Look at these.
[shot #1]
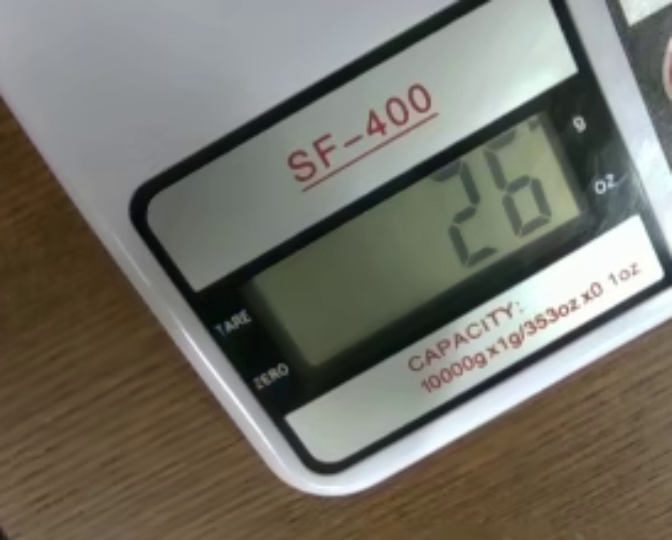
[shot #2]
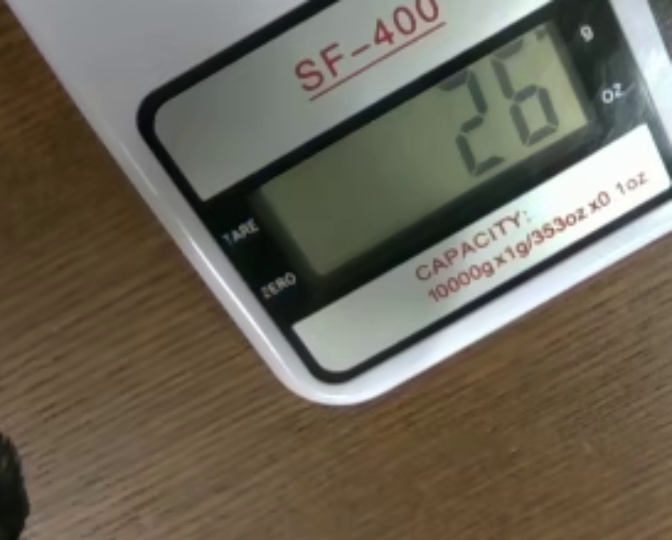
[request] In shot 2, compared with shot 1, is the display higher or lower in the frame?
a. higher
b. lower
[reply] a
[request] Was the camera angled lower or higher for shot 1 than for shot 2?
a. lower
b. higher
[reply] b
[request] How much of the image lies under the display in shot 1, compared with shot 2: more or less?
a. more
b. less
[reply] b
